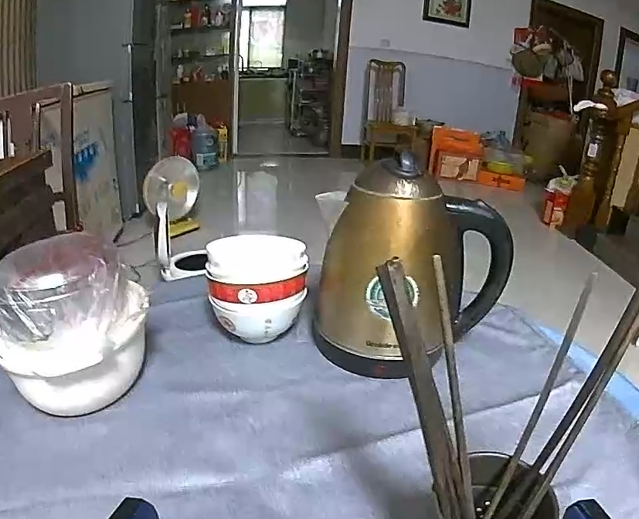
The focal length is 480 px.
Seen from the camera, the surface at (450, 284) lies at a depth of 49 cm.
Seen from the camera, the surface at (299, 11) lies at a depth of 432 cm.
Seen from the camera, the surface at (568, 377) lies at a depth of 50 cm.
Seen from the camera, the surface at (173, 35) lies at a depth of 407 cm.
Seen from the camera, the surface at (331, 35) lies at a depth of 447 cm.
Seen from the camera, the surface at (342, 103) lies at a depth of 450 cm.
